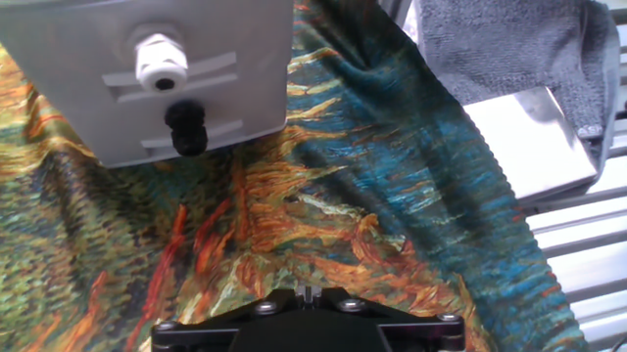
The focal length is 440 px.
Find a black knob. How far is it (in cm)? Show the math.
Location: (186, 112)
Edge pixels: (183, 102), (189, 155)
Size in pixels = √((189 − 183)² + (155 − 102)²) = 53 px
True size ≈ 4.0 cm
Distance = focal length × true size ÷ size in pixels = 440 × 4.0 ÷ 53 = 33.2 cm
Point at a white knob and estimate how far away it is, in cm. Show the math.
Location: (160, 53)
Edge pixels: (161, 34), (161, 93)
Size in pixels = 93 − 34 = 59 px
True size ≈ 3.2 cm
Distance = focal length × true size ÷ size in pixels = 440 × 3.2 ÷ 59 = 23.9 cm
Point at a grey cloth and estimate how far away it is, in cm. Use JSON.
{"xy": [504, 47], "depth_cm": 45.2}
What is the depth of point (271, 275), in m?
0.362
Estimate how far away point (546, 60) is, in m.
0.456
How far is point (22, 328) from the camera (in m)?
0.331
